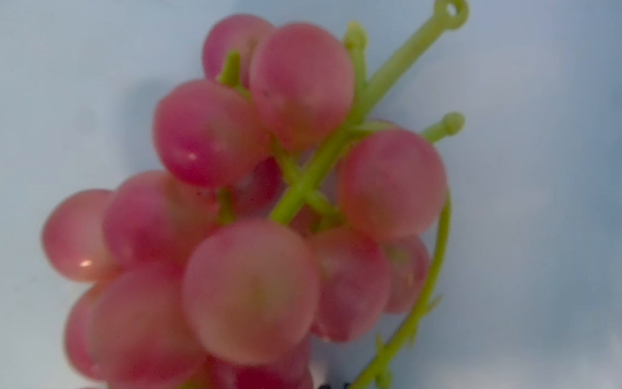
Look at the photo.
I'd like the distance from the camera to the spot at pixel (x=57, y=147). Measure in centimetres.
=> 9.9 cm
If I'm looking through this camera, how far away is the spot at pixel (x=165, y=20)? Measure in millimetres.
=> 92 mm
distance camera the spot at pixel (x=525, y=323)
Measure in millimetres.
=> 88 mm
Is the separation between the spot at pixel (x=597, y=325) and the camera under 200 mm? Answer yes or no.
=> Yes
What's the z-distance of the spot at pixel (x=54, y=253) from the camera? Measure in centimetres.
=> 7.3 cm
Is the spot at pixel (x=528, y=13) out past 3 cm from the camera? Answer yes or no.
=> Yes
